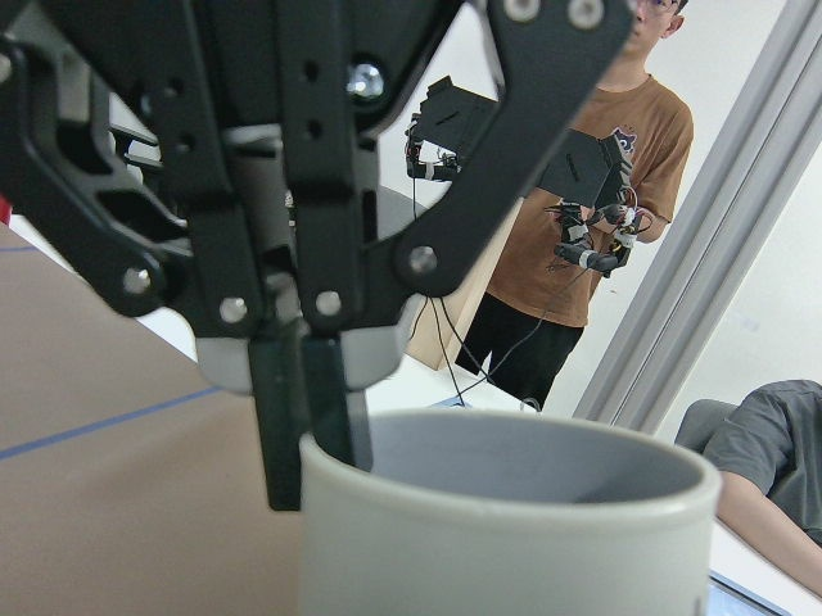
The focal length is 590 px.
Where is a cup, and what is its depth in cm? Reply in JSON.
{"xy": [483, 512], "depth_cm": 8.2}
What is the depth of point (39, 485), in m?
0.474
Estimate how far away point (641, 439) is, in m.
0.148
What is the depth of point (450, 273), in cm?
10.4
